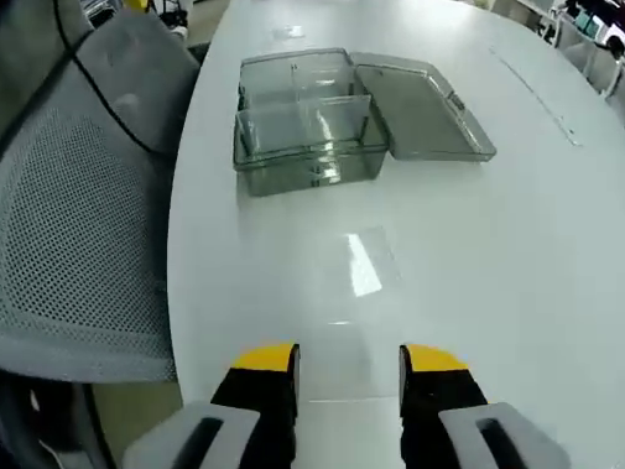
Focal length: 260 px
Q1. Along the viewing direction, how far away is the spot at pixel (438, 225)? Tell me briefly.
A1. About 7.8 in from the camera.

Q2. How far away does the spot at pixel (337, 144) sit from the point where this was shot? Tell me briefly.
A2. It's roughly 9.3 in from the lens.

Q3. What's the camera's distance to the spot at pixel (170, 165)? Tell me briefly.
A3. It's about 10.6 in away.

Q4. Please report the distance between the lens and the spot at pixel (130, 215). Tell me briefly.
A4. It's roughly 7.9 in from the lens.

Q5. Who's closer to the camera, the spot at pixel (453, 87) or the spot at pixel (290, 225)? Tell me briefly.
A5. I'd say the spot at pixel (290, 225).

Q6. Less than 5.7 in between the lens and the spot at pixel (498, 67)?
A6. no

